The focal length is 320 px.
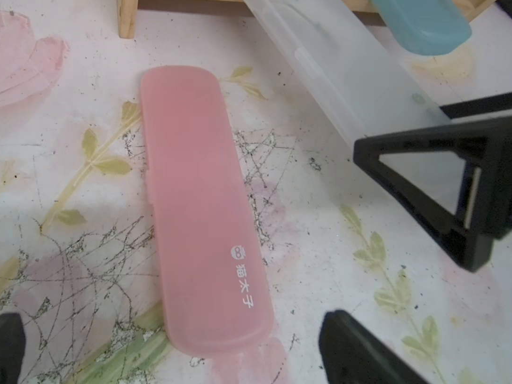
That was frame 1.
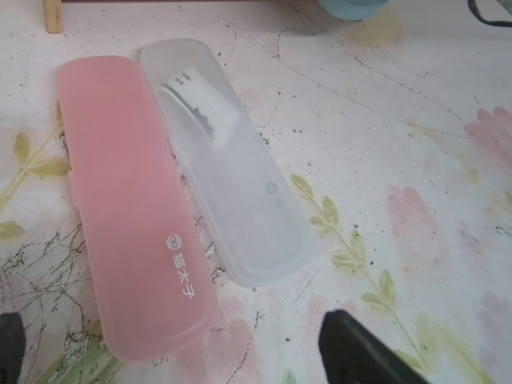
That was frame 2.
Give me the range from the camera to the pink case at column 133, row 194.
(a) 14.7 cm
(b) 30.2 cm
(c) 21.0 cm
(c)
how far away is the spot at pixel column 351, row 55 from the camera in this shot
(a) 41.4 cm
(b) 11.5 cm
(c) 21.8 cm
(a)
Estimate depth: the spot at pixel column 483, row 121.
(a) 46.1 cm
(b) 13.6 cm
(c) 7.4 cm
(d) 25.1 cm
(a)
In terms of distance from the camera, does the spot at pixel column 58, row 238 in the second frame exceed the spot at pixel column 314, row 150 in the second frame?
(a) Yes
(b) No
(b)
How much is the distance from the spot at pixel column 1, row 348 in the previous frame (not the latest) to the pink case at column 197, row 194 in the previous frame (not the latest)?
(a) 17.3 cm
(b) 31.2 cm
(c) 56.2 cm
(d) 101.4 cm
(a)
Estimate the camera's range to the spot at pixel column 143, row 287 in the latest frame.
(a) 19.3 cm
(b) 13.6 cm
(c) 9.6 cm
(a)
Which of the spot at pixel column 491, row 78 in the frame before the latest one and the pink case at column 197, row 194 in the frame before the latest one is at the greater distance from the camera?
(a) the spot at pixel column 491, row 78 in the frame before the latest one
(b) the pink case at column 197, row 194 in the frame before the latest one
(a)
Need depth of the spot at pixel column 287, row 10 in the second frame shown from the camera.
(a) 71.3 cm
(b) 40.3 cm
(b)
